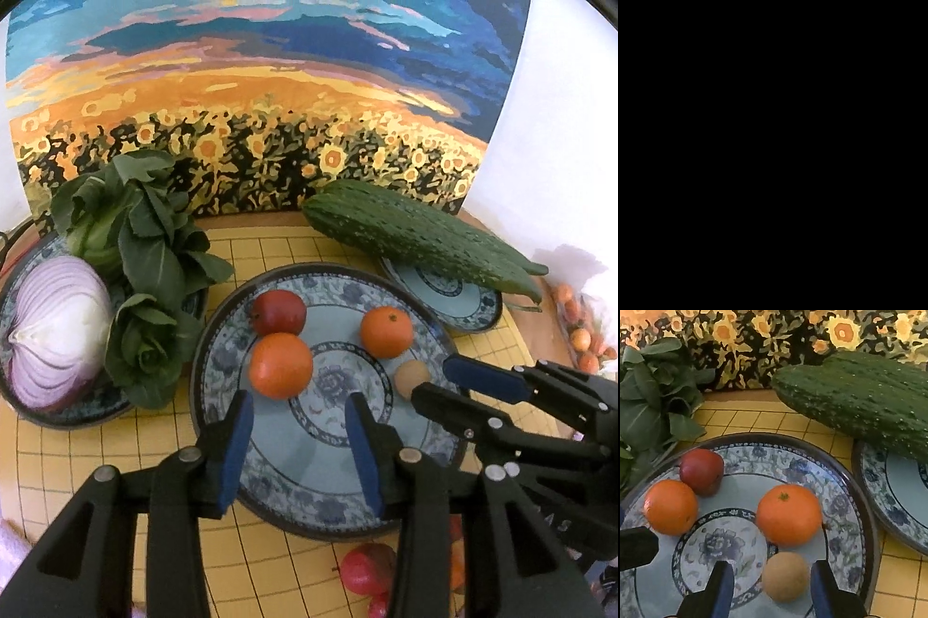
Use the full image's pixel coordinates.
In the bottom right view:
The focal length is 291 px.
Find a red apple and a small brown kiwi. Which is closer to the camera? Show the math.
Red apple: pixel (701, 471), depth ≈ 17.9 cm
Small brown kiwi: pixel (785, 576), depth ≈ 13.4 cm
Comparison: 13.4 < 17.9
Closer to the camera: small brown kiwi
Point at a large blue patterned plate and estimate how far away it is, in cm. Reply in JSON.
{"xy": [844, 508], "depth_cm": 16.1}
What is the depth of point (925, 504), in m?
0.16
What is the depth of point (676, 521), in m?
0.17
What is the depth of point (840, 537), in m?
0.15
